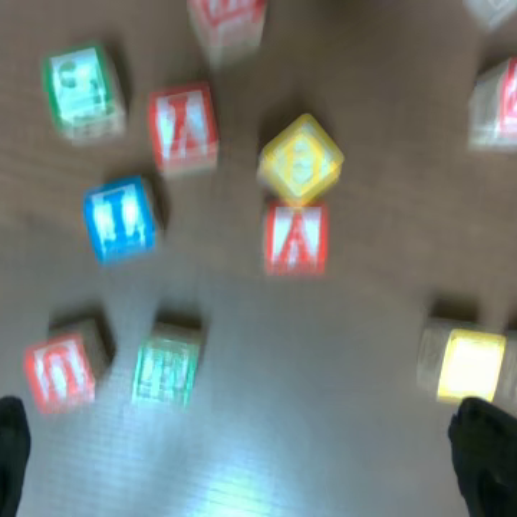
For the next grasp on the yellow-topped cube at pixel 470,371, shift left or shift right? Reply in plain English.
=> Right, no doubt.
Is the gripper going to be short of the red-lettered cube at pixel 183,122 even after moving 0.33 m in the direction it points?
=> nope
Please state the horizontal and vertical adjustment that aligns the gripper's axis with the red-lettered cube at pixel 183,122. Give it in meters. Reply in plain English.
=> Slide 0.025 m left and 0.032 m up.
